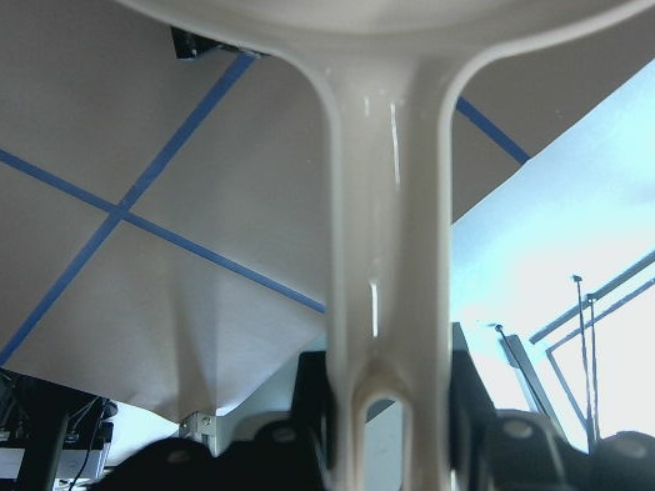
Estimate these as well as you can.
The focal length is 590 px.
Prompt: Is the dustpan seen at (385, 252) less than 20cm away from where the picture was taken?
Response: yes

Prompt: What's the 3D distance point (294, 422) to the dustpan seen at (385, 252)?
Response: I'd say 4.9cm.

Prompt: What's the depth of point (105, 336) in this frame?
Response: Maybe 56.9cm.

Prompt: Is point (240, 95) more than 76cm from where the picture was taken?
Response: no

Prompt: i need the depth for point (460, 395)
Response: It's about 13.2cm away.

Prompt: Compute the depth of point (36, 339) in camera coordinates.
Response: 55.9cm.

